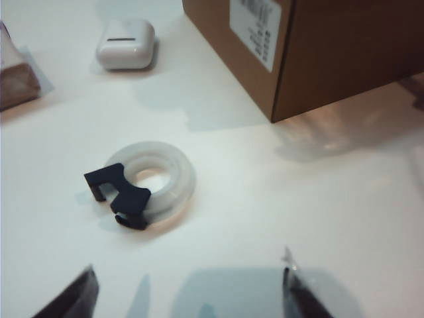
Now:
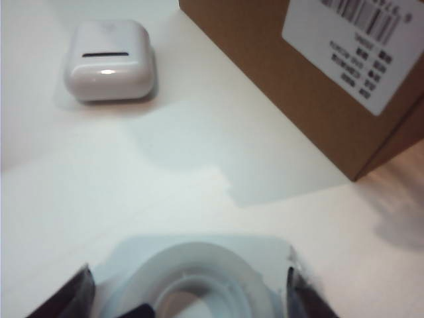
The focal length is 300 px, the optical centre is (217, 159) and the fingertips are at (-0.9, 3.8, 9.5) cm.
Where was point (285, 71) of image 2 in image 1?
[234, 50]
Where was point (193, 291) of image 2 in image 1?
[154, 170]
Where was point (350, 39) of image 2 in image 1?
[254, 25]
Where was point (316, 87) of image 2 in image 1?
[247, 58]
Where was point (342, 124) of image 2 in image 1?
[260, 82]
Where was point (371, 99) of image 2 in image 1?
[267, 61]
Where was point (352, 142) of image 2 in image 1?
[265, 93]
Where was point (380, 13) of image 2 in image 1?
[262, 8]
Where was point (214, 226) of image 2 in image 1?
[172, 139]
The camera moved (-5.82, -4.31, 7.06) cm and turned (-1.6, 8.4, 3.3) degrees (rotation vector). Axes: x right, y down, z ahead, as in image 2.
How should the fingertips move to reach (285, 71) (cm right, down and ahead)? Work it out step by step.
Same point in image 1: (234, 50)
Lens distortion: small
Without the rotation = (234, 50) rotated by (1.6, -8.4, -3.3) degrees = (183, 40)
Parallax in x = 183 - 285 = -102 px
Pixels from centre = 183 - 217 = -34 px
Depth = (focal length * move right - pixels from centre * move ahead) / parallax = (300 * (-5.82) - (-34) * 7.06) / (-102) = (-1746 - (-240.04)) / (-102) = -1505.96 / (-102) = 14.8 cm
Right of the camera = (x - centre x) * depth / focal length = (285 - 217) * 14.8 / 300 = 3.4 cm
Down from the camera = (y - centre y) * depth / focal length = (71 - 159) * 14.8 / 300 = -4.3 cm
Offset = (right, down, depth) - fingertips = (3.4, -4.3, 14.8) - (-0.9, 3.8, 9.5) = (4.3, -8.1, 5.3) cm
Between the fingers? no
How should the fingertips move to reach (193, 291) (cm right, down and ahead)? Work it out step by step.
Same point in image 1: (154, 170)
Lens distortion: small
Without the rotation = (154, 170) rotated by (1.6, -8.4, -3.3) degrees = (107, 167)
Parallax in y = 167 - 291 = -124 px
Pixels from centre = 167 - 159 = 8 px
Depth = (focal length * move down - pixels from centre * move ahead) / parallax = (300 * (-4.31) - 8 * 7.06) / (-124) = (-1293 - 56.48) / (-124) = -1349.48 / (-124) = 10.9 cm
Right of the camera = (x - centre x) * depth / focal length = (193 - 217) * 10.9 / 300 = -0.9 cm
Down from the camera = (y - centre y) * depth / focal length = (291 - 159) * 10.9 / 300 = 4.8 cm
Offset = (right, down, depth) - fingertips = (-0.9, 4.8, 10.9) - (-0.9, 3.8, 9.5) = (0.0, 1.0, 1.4) cm
Between the fingers? maybe
